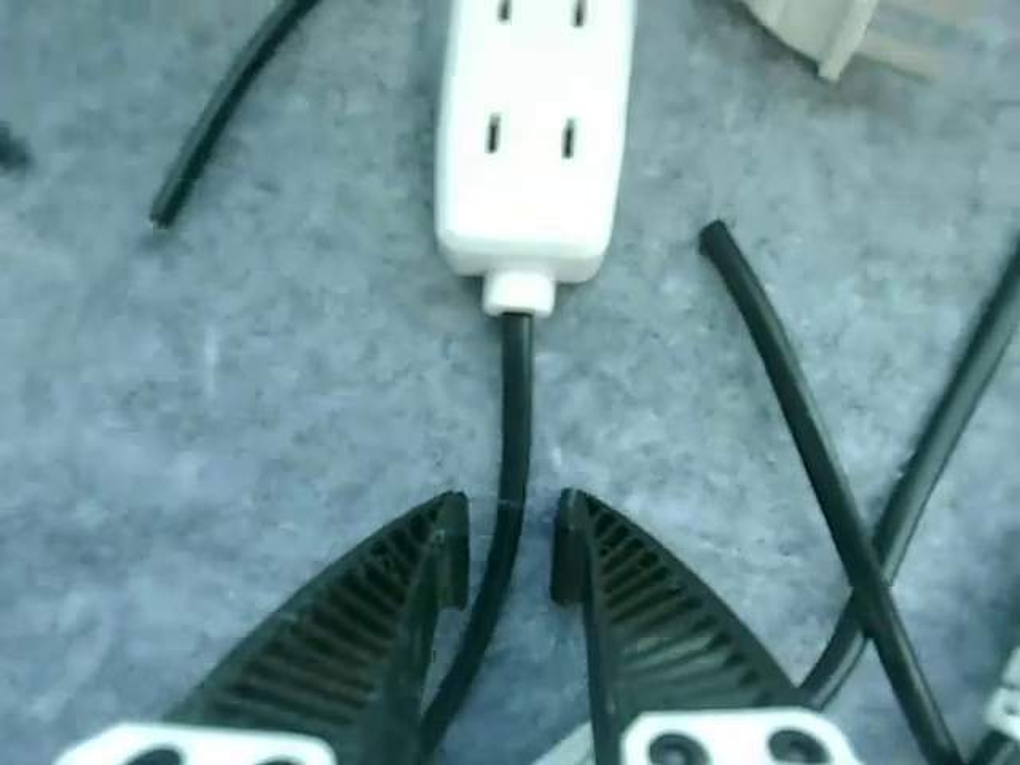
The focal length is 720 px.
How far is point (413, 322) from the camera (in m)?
0.13
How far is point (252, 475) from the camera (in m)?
0.13
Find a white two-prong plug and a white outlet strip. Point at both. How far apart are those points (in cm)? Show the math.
White two-prong plug: pixel (829, 31), depth ≈ 14.7 cm
White outlet strip: pixel (526, 144), depth ≈ 12.9 cm
Gap in the image plane ≈ 6.8 cm
Depth gap = 14.7 - 12.9 = 1.8 cm
Straight-line distance = sqrt(gap in the image plane^2 + depth gap^2) = sqrt(6.8^2 + 1.8^2) = 7.0 cm
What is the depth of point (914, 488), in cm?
13.0
